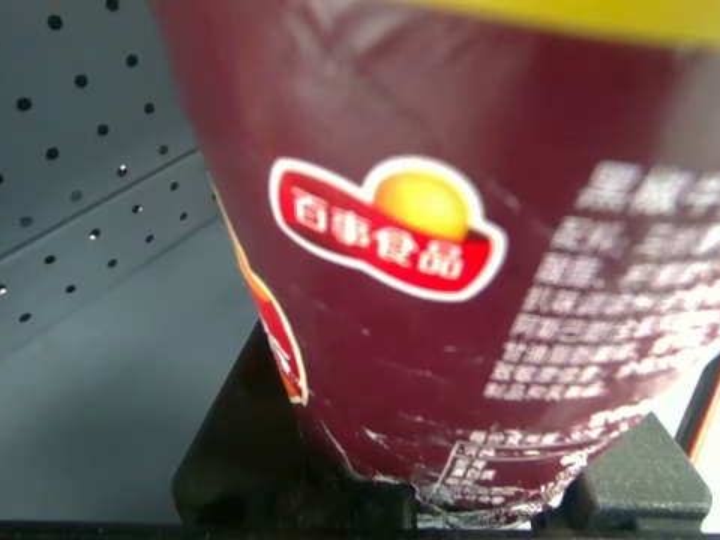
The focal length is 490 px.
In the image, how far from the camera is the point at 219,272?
295mm

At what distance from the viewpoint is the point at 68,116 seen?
0.21 meters

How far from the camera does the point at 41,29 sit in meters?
0.18

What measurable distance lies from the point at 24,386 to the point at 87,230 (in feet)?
0.27

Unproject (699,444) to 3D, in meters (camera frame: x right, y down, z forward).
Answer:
(0.175, 0.090, 0.243)

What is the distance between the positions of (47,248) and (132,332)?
62 mm

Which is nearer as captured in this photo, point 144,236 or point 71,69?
point 71,69

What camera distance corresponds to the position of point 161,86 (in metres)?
0.23

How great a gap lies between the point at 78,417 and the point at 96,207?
0.10 metres

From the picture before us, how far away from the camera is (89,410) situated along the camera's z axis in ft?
0.80

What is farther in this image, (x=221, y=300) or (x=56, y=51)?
(x=221, y=300)

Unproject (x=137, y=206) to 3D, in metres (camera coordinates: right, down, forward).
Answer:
(-0.116, -0.033, 0.257)

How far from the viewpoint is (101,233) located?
0.25m

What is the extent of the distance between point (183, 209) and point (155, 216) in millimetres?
18

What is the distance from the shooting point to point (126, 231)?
25.8 cm

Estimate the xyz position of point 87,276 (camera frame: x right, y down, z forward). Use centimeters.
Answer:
(-14.0, 0.4, 25.3)

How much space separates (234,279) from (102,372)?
0.09m

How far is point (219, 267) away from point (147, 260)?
40mm

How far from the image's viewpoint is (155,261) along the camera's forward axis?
28.6 centimetres

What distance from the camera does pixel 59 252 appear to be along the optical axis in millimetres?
235

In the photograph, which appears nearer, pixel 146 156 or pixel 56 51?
pixel 56 51
